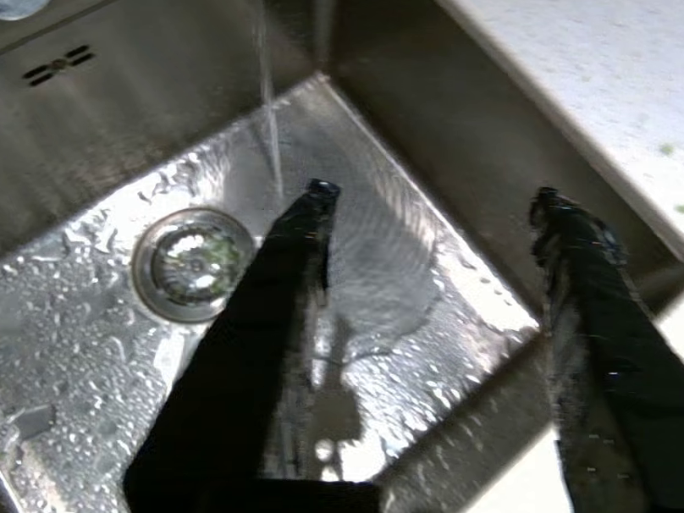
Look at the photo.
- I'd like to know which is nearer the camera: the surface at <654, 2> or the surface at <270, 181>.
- the surface at <654, 2>
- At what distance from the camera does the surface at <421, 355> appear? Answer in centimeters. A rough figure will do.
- 53 centimetres
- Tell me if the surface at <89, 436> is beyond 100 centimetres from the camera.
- nope
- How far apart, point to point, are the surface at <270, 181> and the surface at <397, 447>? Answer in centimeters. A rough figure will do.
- 29 centimetres
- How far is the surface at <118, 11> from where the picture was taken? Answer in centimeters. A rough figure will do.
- 40 centimetres
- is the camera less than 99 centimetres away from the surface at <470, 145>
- yep
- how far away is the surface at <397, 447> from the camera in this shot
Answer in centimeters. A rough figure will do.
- 51 centimetres
